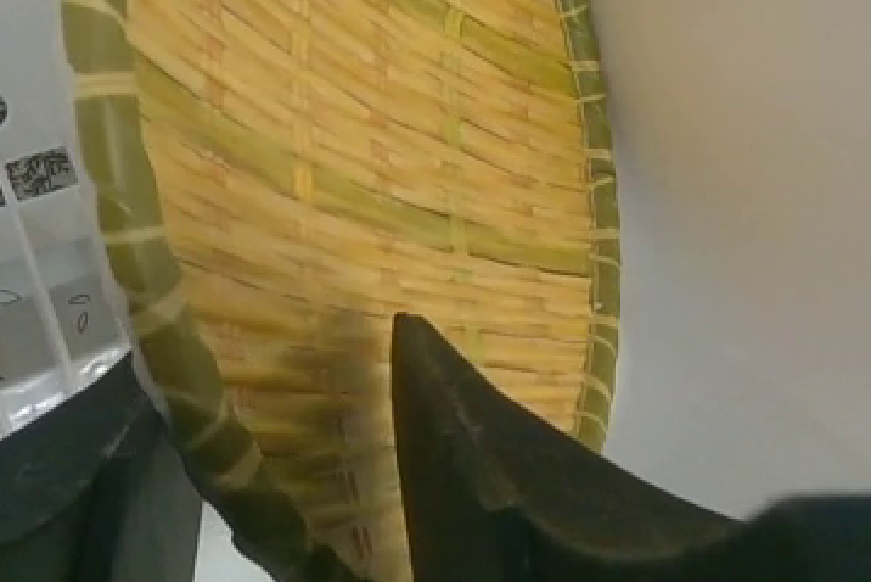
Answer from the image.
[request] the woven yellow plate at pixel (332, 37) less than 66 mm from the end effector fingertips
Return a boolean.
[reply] true
